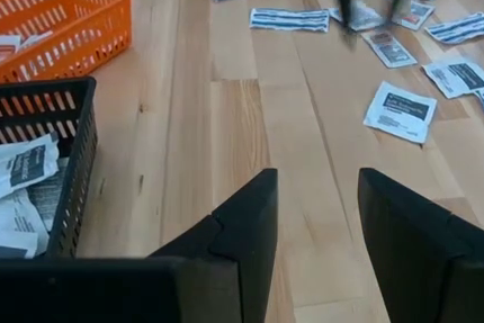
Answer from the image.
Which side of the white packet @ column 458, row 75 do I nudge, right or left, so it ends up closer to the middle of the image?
right
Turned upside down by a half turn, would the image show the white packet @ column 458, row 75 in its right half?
no
